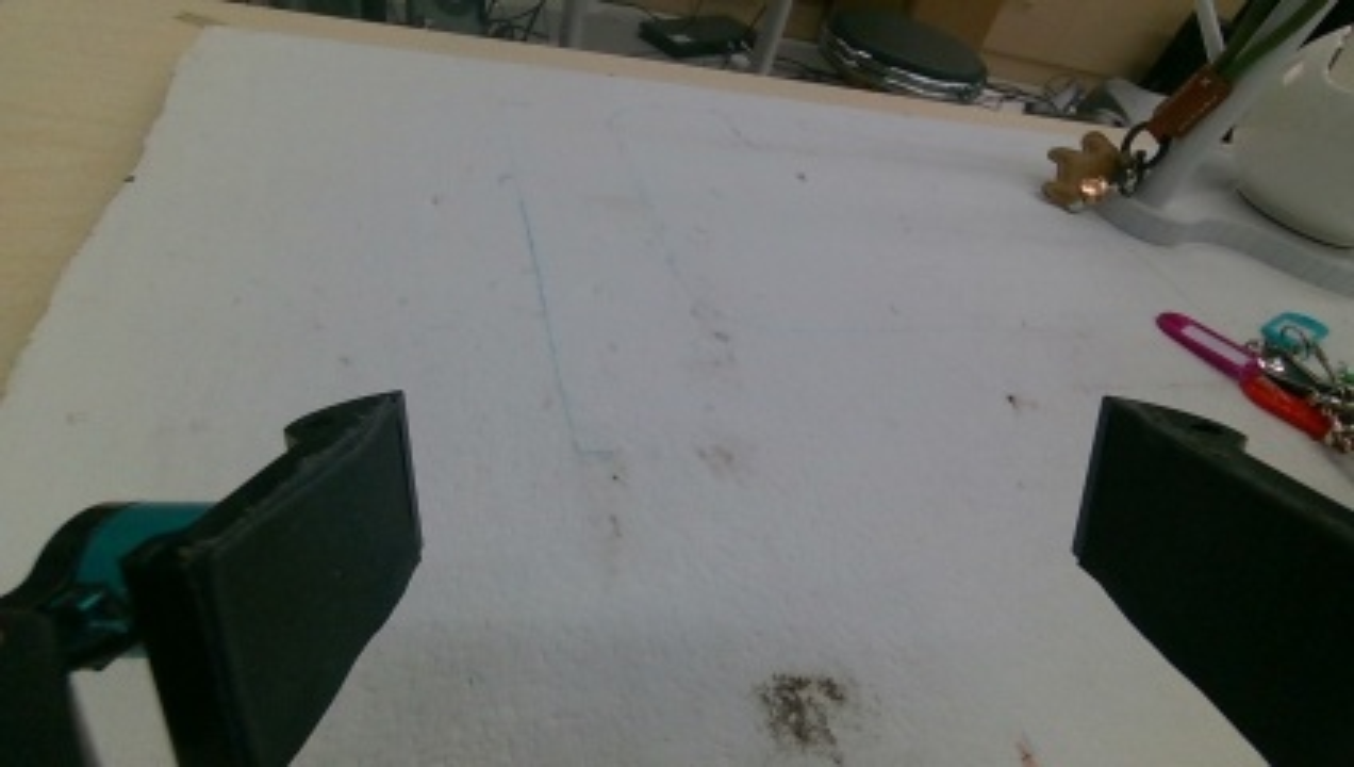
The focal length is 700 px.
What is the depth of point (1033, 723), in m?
0.172
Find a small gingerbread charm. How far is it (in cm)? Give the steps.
Position in the image: (1087, 167)
Opposite edges: (1043, 191), (1120, 152)
Size in the image = √((1120 - 1043)² + (191 - 152)²) = 86 px
Physical size ≈ 5.0 cm
Depth = focal length × physical size / size in the image = 700 × 5.0 / 86 = 40.7 cm
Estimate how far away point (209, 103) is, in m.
0.276
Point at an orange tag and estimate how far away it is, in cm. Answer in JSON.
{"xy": [1205, 87], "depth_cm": 35.8}
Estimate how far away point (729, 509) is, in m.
0.196
